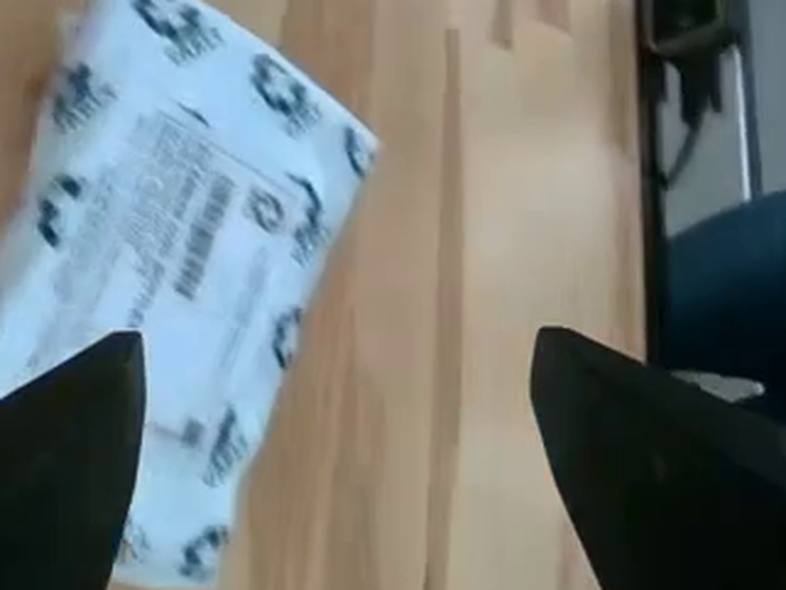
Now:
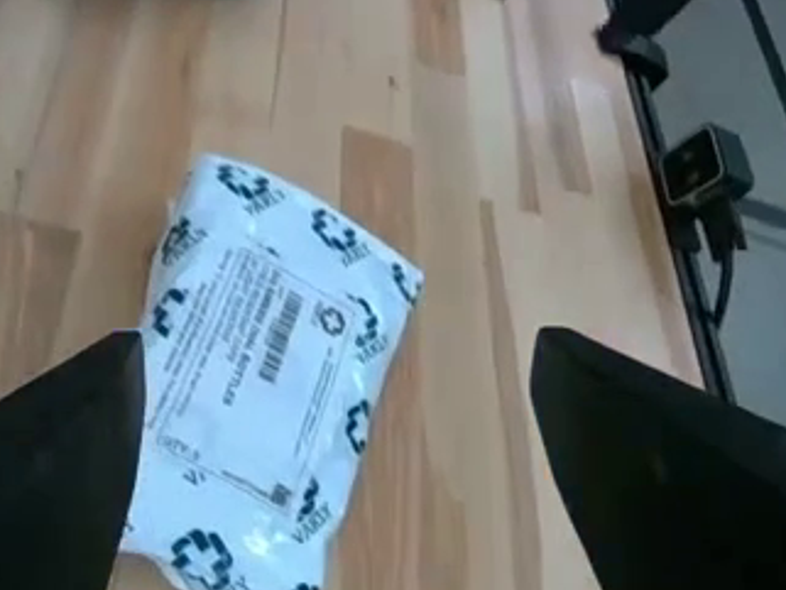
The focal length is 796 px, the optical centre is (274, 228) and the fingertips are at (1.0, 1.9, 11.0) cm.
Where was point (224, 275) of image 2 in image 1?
[134, 153]
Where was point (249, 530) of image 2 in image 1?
[155, 479]
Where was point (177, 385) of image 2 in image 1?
[71, 313]
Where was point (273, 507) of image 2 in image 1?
[183, 450]
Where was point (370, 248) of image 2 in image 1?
[322, 110]
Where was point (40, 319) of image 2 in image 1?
out of view
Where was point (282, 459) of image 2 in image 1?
[197, 390]
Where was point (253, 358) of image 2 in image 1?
[168, 268]
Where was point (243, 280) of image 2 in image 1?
[159, 160]
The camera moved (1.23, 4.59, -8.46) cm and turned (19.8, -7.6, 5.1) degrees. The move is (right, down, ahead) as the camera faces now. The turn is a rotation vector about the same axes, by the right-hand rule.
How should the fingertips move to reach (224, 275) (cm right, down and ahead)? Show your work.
Same point in image 1: (134, 153)
Lens distortion: small
Without the rotation = (134, 153) rotated by (-19.8, 7.6, -5.1) degrees = (246, 440)
Parallax in y = 440 - 275 = 165 px
Pixels from centre = 440 - 228 = 212 px
Depth = (focal length * move down - pixels from centre * move ahead) / parallax = (796 * 4.59 - 212 * (-8.46)) / 165 = (3653.64 - (-1793.52)) / 165 = 5447.16 / 165 = 33.0 cm
Right of the camera = (x - centre x) * depth / focal length = (224 - 274) * 33.0 / 796 = -2.1 cm
Down from the camera = (y - centre y) * depth / focal length = (275 - 228) * 33.0 / 796 = 1.9 cm
Offset = (right, down, depth) - fingertips = (-2.1, 1.9, 33.0) - (1.0, 1.9, 11.0) = (-3.1, 0.0, 22.0) cm
Would the fingertips close on that exact spot? no
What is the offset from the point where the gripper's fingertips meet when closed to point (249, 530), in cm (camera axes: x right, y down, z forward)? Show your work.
Same point in image 1: (155, 479)
Lens distortion: small
Without the rotation = (155, 479) rotated by (-19.8, 7.6, -5.1) degrees = (290, 837)
Parallax in y = 837 - 530 = 307 px
Pixels from centre = 837 - 228 = 609 px
Depth = (focal length * move down - pixels from centre * move ahead) / parallax = (796 * 4.59 - 609 * (-8.46)) / 307 = (3653.64 - (-5152.14)) / 307 = 8805.78 / 307 = 28.7 cm
Right of the camera = (x - centre x) * depth / focal length = (249 - 274) * 28.7 / 796 = -0.9 cm
Down from the camera = (y - centre y) * depth / focal length = (530 - 228) * 28.7 / 796 = 10.9 cm
Offset = (right, down, depth) - fingertips = (-0.9, 10.9, 28.7) - (1.0, 1.9, 11.0) = (-1.9, 9.0, 17.7) cm
Would the fingertips close on that exact spot? no
